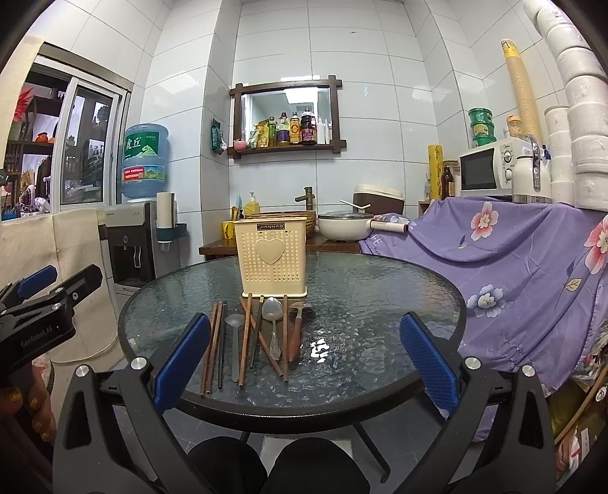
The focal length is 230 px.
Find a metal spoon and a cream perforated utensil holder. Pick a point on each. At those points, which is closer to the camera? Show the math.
Metal spoon: at (273, 307), depth ≈ 37.6 cm
Cream perforated utensil holder: at (271, 247), depth ≈ 44.3 cm
Compare the depths: 37.6 < 44.3
Closer: metal spoon
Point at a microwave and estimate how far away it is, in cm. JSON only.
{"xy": [484, 165], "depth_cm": 80.1}
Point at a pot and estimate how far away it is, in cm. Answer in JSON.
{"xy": [336, 225], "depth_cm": 106.6}
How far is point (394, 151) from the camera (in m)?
1.399
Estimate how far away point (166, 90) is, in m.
1.025
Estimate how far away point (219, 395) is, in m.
0.193
